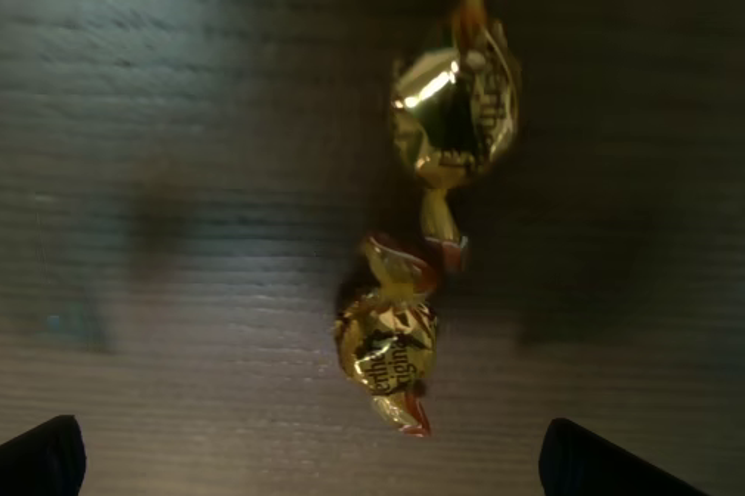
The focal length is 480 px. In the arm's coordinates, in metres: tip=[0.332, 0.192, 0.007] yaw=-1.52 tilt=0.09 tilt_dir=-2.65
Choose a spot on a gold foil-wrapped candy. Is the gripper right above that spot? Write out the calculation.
Gold foil-wrapped candy: pixel (385, 324)
Where the gripper would land: (315, 355)
Offset right in the picture ≈ 0.014 m
Offset up in the picture ≈ 0.017 m
Picture right, in the arm's axes = (cos(yaw), sin(yaw)) = (cos(-1.52), sin(-1.52)) = (0.051, -0.999)
Picture up, in the arm's axes = (-sin(yaw), cos(yaw)) = (0.999, 0.051)
Move = offset right × picture right + offset up × picture up = 0.014 × (0.051, -0.999) + 0.017 × (0.999, 0.051) = (0.018, -0.013) m
Goal = tip + move = (0.332, 0.192) + (0.018, -0.013) = (0.350, 0.179) m
Length of the move = √(0.018² + (-0.013)²) = 0.022 m
Lined up (within 0.02 m)? 0.022 ≥ 0.02, so no
